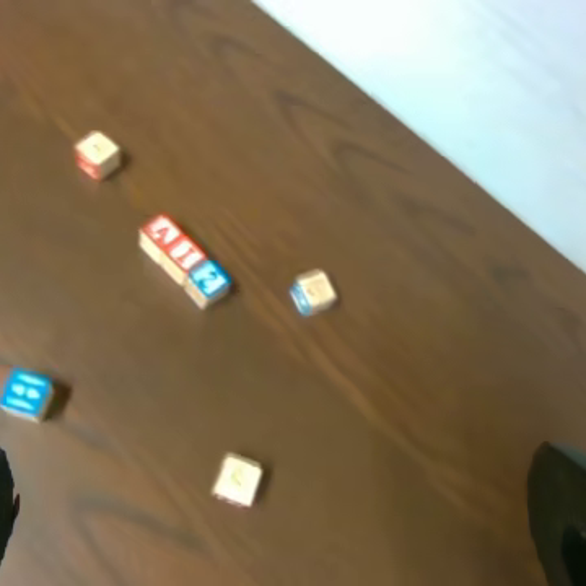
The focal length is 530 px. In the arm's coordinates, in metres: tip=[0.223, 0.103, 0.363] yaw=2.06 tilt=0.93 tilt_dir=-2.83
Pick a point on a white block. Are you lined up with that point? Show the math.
White block: pixel (240, 477)
Where the gripper would land if it went straight down: (160, 545)
Gap right in the picture ≈ 0.058 m
Gap up in the picture ≈ 0.050 m
Picture right, in the arm's axes = (cos(yaw), sin(yaw)) = (cos(2.06), sin(2.06)) = (-0.470, 0.883)
Picture up, in the arm's axes = (-sin(yaw), cos(yaw)) = (-0.883, -0.470)
Move = gap right · picture right + gap up · picture up = 0.058 · (-0.470, 0.883) + 0.050 · (-0.883, -0.470) = (-0.071, 0.028) m
Target = tip + move = (0.223, 0.103) + (-0.071, 0.028) = (0.152, 0.131) m
Length of the move = √((-0.071)² + 0.028²) = 0.076 m
Lined up (within 0.02 m)? 0.076 ≥ 0.02, so no
